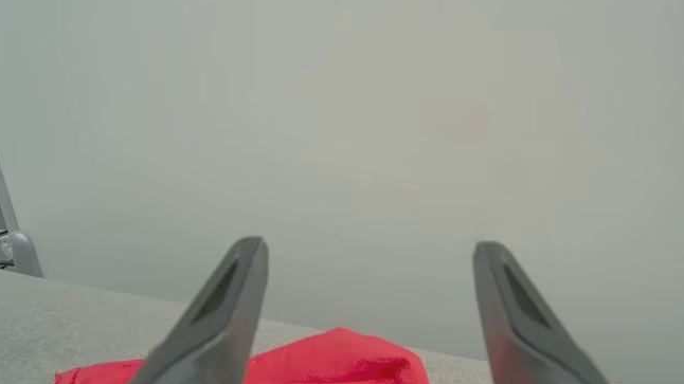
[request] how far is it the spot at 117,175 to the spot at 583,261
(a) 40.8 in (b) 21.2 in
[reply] (b) 21.2 in
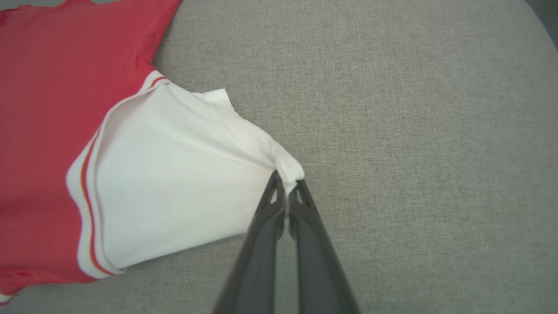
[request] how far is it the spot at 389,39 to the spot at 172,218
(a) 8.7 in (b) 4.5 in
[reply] (a) 8.7 in
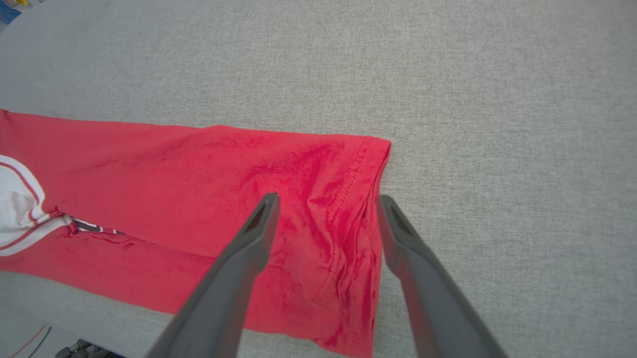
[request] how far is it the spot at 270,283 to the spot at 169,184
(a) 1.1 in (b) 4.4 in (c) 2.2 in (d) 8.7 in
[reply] (b) 4.4 in
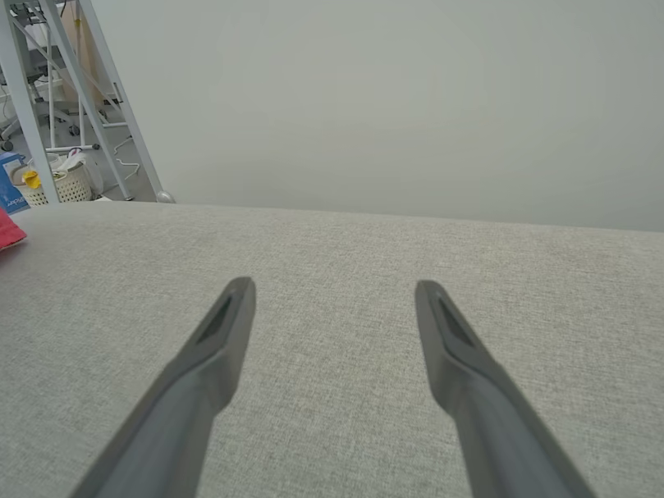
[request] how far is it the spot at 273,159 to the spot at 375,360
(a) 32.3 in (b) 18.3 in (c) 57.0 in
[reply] (b) 18.3 in
